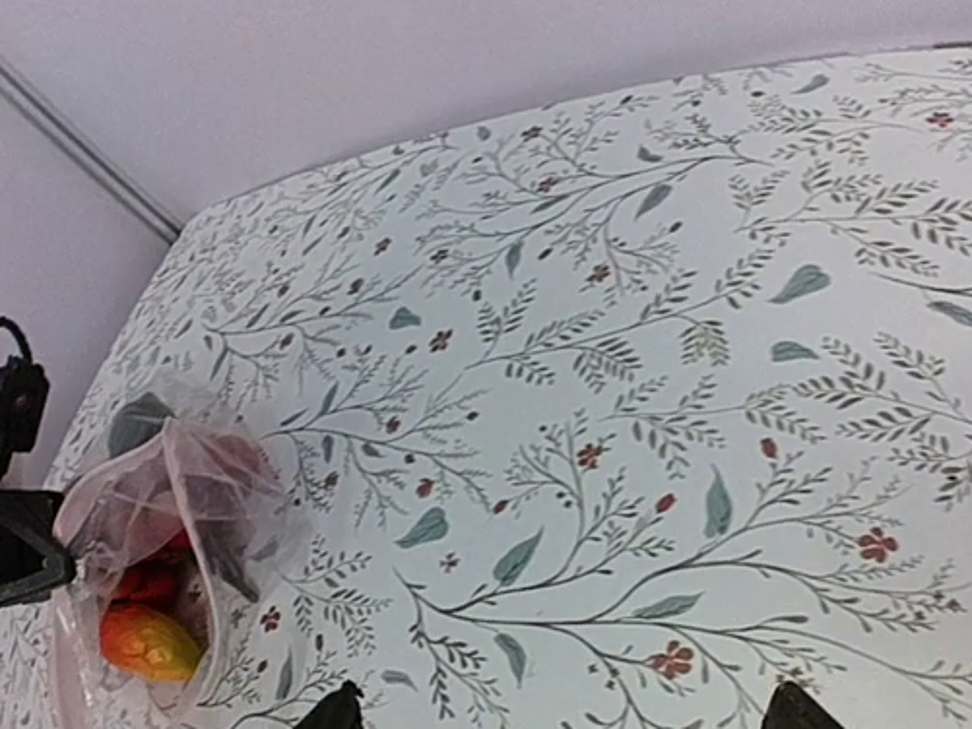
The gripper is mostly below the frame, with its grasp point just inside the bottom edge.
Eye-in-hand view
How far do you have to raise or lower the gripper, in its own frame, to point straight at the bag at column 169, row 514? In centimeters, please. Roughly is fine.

12 cm down.

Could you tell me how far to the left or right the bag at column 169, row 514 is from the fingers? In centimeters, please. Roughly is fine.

22 cm to the left.

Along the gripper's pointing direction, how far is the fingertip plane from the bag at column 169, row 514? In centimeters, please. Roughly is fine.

Around 21 cm.

